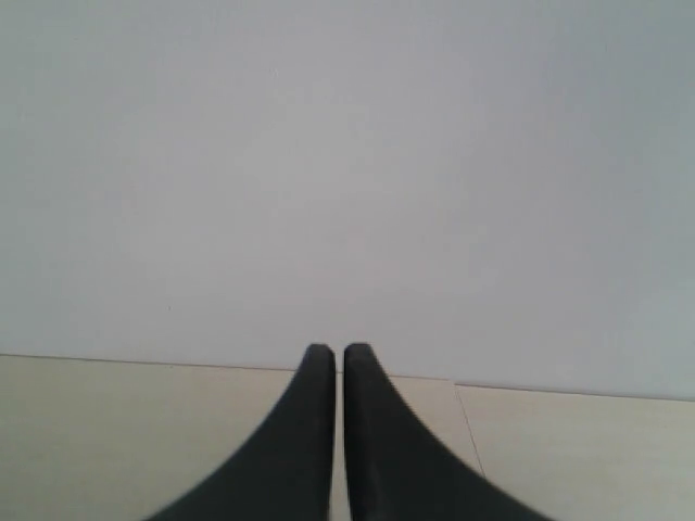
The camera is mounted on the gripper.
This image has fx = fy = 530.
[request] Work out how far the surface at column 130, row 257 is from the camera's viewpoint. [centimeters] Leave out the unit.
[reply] 55.0
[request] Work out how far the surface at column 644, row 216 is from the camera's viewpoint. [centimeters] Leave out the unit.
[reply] 57.6
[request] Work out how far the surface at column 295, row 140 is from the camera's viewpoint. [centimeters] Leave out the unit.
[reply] 49.0
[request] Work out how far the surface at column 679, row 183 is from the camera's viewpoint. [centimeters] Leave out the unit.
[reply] 55.5
